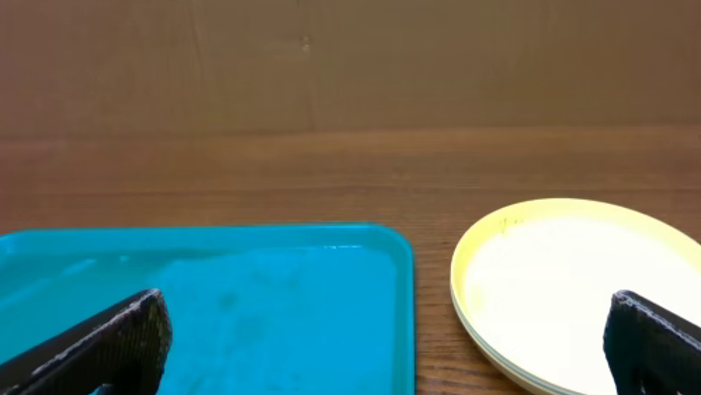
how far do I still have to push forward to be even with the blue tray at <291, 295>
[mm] 198 mm
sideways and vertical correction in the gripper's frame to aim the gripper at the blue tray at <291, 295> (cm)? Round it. left 7 cm / down 18 cm
